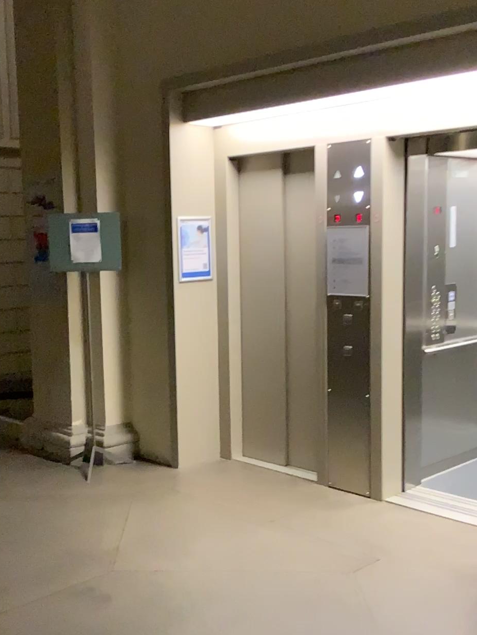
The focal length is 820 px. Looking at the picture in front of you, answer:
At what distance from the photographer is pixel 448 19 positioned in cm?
403

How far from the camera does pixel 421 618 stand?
349 centimetres

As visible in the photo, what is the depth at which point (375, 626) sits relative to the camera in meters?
3.42

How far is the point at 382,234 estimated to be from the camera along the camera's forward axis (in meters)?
4.99

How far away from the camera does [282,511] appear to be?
488 cm

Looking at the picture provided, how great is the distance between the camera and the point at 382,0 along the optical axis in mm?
4268

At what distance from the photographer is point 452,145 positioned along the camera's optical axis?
4.86 m

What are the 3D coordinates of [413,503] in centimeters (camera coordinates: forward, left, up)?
(496, -105, -112)

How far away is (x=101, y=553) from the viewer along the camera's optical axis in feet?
13.7

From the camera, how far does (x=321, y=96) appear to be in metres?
4.67
